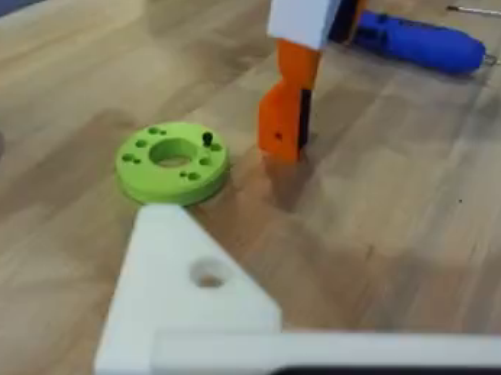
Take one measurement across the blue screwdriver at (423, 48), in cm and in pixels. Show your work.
Physical size ≈ 4.3 cm
Edges: (419, 64), (430, 25)
Apparent size = √((430 - 419)² + (64 - 25)²) = 41 px
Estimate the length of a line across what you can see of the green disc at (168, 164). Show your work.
Physical size ≈ 8.7 cm
Edges: (116, 164), (229, 164)
Apparent size = 229 - 116 = 113 px
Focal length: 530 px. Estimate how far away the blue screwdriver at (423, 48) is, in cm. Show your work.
Depth = focal length × physical size / apparent size = 530 × 4.3 / 41 = 55.6 cm
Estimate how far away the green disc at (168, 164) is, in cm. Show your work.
Depth = focal length × physical size / apparent size = 530 × 8.7 / 113 = 40.8 cm
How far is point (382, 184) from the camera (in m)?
0.43
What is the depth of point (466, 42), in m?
0.56
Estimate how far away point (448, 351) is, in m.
0.10
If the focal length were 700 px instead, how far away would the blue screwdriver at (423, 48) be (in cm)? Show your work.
Depth = focal length × physical size / apparent size = 700 × 4.3 / 41 = 73.4 cm
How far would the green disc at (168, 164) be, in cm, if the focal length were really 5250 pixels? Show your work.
Depth = focal length × physical size / apparent size = 5250 × 8.7 / 113 = 404.2 cm
